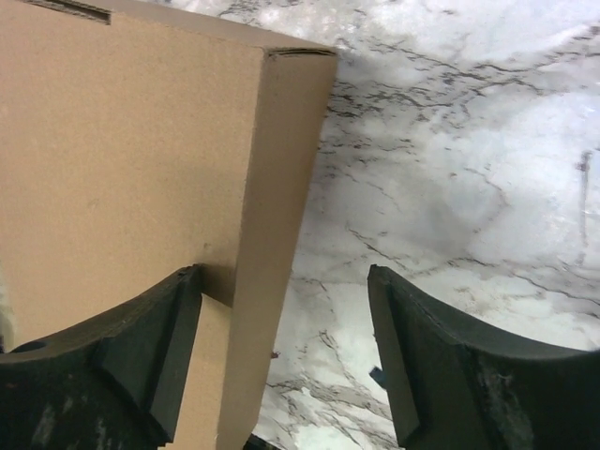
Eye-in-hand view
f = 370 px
Q1. the depth at the point at x=228, y=348?
A1. 16.1 cm

Q2. Is the point at x=184, y=316 in excess of 30 cm from the lens?
A2. no

Q3. Which one's nearer, the point at x=364, y=317 or the point at x=233, y=292?
A3. the point at x=233, y=292

Q4. At what distance from the camera does the point at x=247, y=38 appear?
A4. 11.6 cm

Q5. By how much does the camera's distance to the point at x=8, y=233 exceed its distance to the point at x=155, y=271?
A5. 4.7 cm

